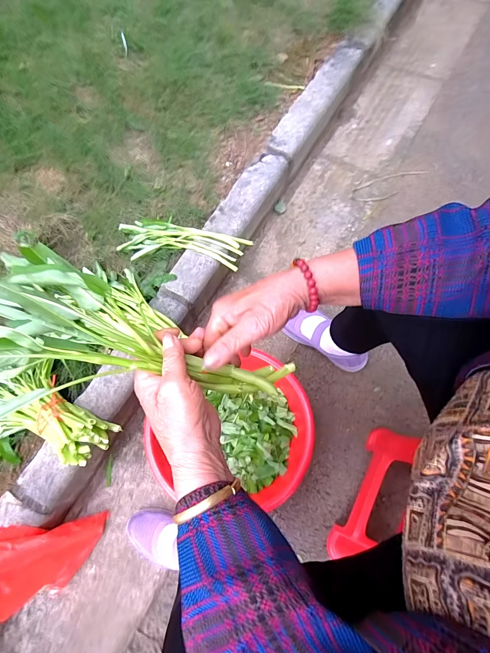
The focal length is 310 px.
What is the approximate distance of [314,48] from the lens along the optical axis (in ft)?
3.82

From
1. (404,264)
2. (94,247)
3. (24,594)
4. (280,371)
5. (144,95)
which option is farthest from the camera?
(144,95)

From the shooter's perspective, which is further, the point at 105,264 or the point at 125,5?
the point at 125,5

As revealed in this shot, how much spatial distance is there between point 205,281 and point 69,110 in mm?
825

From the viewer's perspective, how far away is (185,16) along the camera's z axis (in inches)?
49.09

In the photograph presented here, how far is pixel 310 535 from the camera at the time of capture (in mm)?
648

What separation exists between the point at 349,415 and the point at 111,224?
81.1 centimetres

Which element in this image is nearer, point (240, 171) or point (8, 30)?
point (240, 171)

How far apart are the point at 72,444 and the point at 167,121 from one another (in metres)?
0.98

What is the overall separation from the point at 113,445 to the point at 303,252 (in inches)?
28.10

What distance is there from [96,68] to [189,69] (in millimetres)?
319

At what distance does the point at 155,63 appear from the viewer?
3.915ft

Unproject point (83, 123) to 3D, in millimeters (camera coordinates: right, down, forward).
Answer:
(-519, -642, 1016)

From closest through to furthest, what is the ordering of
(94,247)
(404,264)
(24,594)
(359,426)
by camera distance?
(404,264)
(24,594)
(359,426)
(94,247)

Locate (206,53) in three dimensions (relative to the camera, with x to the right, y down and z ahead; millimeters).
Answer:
(-140, -939, 1141)

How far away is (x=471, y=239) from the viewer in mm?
290

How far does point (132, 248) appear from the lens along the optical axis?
828 mm

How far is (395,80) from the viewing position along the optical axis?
1234mm

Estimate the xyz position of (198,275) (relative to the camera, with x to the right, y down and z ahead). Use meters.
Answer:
(-0.115, -0.118, 0.755)

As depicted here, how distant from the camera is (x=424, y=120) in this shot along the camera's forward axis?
3.763 ft

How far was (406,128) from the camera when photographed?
44.54 inches

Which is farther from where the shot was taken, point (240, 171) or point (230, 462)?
point (240, 171)

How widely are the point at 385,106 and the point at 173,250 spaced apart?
963 mm
